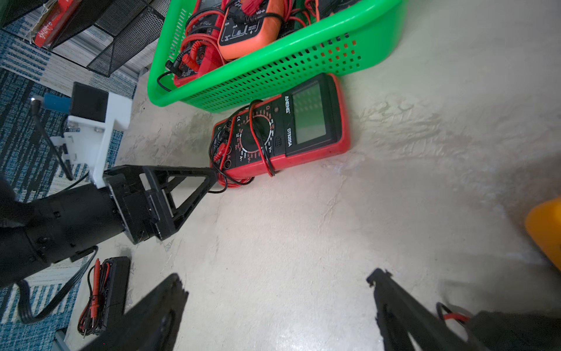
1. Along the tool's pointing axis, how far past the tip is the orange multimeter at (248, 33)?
The orange multimeter at (248, 33) is 20.4 cm ahead.
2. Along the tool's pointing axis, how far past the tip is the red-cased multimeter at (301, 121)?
The red-cased multimeter at (301, 121) is 15.7 cm ahead.
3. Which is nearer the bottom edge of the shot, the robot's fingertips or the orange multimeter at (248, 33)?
The robot's fingertips are closer to the bottom edge than the orange multimeter at (248, 33).
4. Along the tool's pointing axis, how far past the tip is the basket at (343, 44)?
The basket at (343, 44) is 14.9 cm ahead.
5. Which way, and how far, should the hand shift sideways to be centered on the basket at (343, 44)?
5.9 cm right, more or less.
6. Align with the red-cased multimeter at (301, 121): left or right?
Right, no doubt.
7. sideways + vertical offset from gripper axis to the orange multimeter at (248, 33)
Aligning the claw with the orange multimeter at (248, 33) in the tool frame takes 3.5 cm left and 12.1 cm up.
